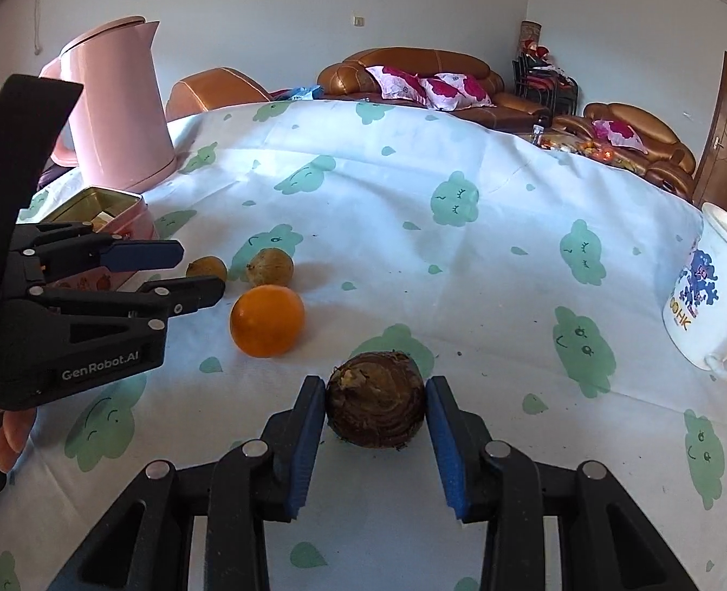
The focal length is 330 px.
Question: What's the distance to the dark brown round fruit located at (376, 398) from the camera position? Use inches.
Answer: 4.2

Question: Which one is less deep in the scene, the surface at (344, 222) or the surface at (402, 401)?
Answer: surface at (402, 401)

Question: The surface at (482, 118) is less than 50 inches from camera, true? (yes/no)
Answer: no

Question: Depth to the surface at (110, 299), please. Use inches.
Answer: 4.2

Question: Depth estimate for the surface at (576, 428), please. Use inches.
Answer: 5.0

